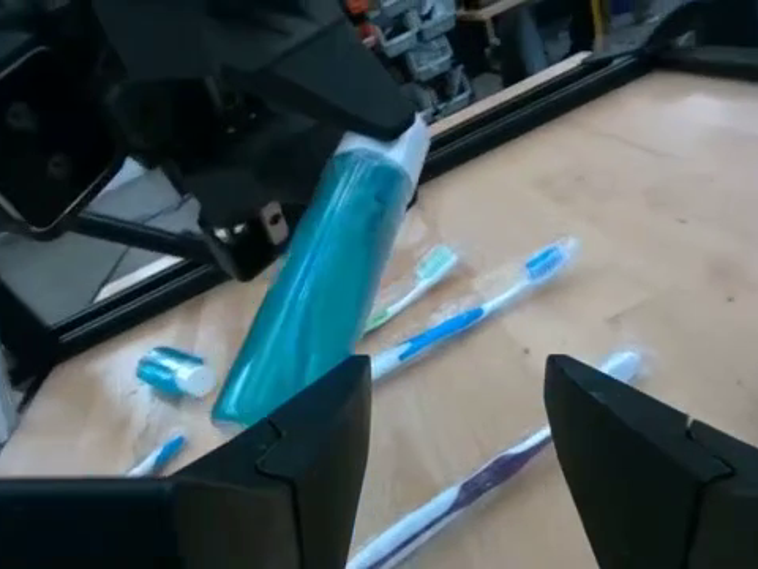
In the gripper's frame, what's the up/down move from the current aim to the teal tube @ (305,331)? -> Up 12 millimeters.
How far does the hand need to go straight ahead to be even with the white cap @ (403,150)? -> 34 millimeters.
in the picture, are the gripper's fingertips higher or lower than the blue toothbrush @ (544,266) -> Lower.
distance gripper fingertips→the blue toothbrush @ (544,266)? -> 226 millimeters.
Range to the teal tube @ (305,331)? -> 101 millimeters.
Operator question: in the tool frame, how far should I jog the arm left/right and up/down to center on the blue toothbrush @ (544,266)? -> Right 74 millimeters, down 45 millimeters.
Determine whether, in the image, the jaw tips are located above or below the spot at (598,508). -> Above.
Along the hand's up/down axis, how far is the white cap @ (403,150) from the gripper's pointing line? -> Up 43 millimeters.
